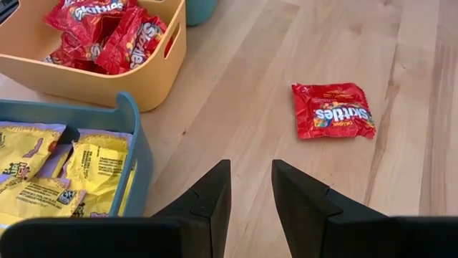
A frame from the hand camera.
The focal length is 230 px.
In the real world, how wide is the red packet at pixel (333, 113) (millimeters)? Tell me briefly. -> The width of the red packet at pixel (333, 113) is 77 millimetres.
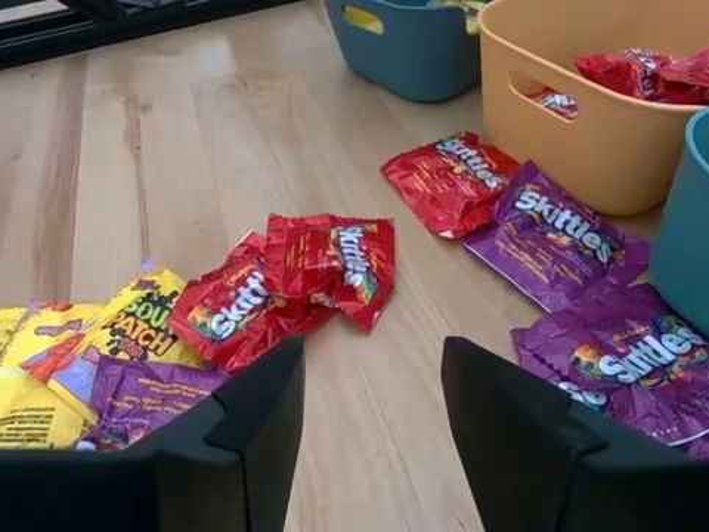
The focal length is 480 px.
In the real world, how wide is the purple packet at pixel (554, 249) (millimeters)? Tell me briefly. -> The width of the purple packet at pixel (554, 249) is 72 millimetres.
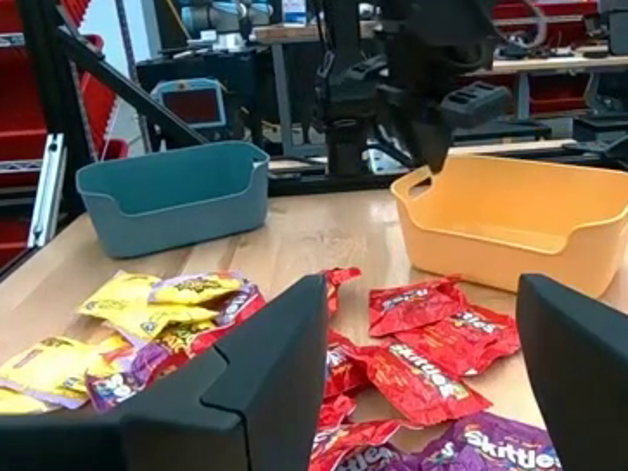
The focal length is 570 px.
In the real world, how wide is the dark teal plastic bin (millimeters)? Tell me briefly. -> The width of the dark teal plastic bin is 182 millimetres.
